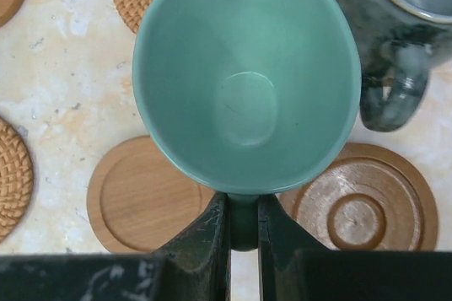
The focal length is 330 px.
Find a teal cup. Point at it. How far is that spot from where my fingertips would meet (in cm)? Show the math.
Where the fingertips would meet: pixel (249, 198), depth ≈ 14.9 cm
Teal cup: pixel (247, 70), depth ≈ 17.4 cm
Forward = object depth - fingertip depth = 17.4 - 14.9 = 2.5 cm
Right of the fingertips ≈ -0.2 cm
Down from the fingertips ≈ -6.4 cm
Total distance = sqrt(forward^2 + right^2 + down^2) = sqrt(2.5^2 + (-0.2)^2 + (-6.4)^2) = 6.9 cm
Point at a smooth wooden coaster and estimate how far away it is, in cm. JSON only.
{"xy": [142, 201], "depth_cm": 22.5}
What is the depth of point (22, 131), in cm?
23.1
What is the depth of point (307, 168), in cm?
12.5
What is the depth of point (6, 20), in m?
0.23
